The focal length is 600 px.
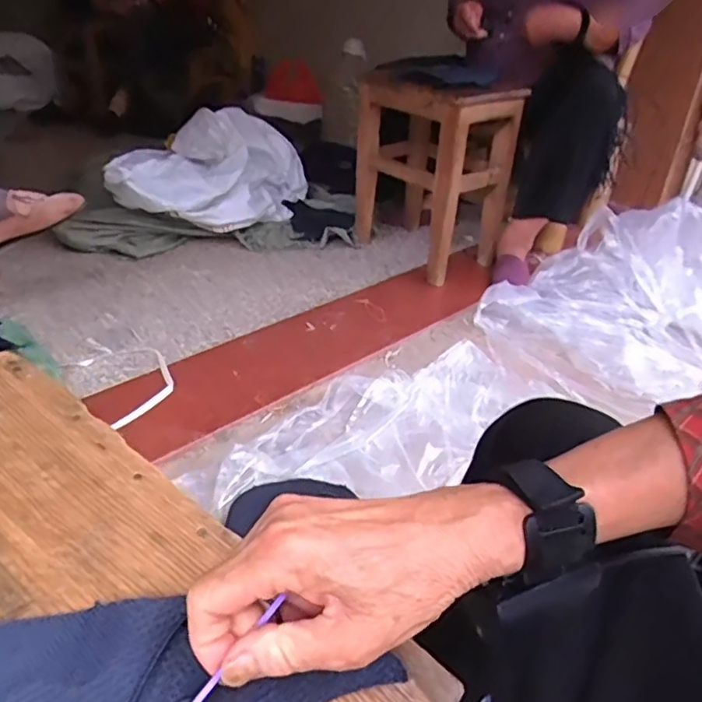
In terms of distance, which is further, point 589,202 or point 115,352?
point 589,202

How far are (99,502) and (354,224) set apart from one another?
4.160 ft

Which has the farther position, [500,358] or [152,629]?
[500,358]

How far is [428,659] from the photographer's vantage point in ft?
1.029

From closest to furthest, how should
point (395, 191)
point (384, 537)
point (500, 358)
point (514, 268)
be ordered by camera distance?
point (384, 537) → point (500, 358) → point (514, 268) → point (395, 191)

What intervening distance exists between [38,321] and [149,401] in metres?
0.371

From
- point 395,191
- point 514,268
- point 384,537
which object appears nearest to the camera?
point 384,537

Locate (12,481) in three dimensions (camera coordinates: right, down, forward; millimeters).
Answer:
(-196, 76, 348)

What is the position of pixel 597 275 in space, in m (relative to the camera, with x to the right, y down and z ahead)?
(0.568, -0.175, 1.383)

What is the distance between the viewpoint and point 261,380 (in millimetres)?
1063

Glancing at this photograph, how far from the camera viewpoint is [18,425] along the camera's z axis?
0.379 m

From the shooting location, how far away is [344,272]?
1.423 meters

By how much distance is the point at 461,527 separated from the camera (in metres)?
0.271

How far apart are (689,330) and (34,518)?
131.2cm

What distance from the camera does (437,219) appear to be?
4.327 feet

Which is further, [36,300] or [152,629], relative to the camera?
[36,300]

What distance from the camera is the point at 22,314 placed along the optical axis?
3.953 ft

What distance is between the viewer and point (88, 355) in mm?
1086

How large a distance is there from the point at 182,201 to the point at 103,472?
1.167 m

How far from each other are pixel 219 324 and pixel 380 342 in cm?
32.7

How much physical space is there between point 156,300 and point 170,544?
40.03 inches

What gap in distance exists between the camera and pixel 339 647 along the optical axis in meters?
0.252

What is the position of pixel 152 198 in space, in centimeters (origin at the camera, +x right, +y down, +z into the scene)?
(-46.1, -35.3, 139.1)
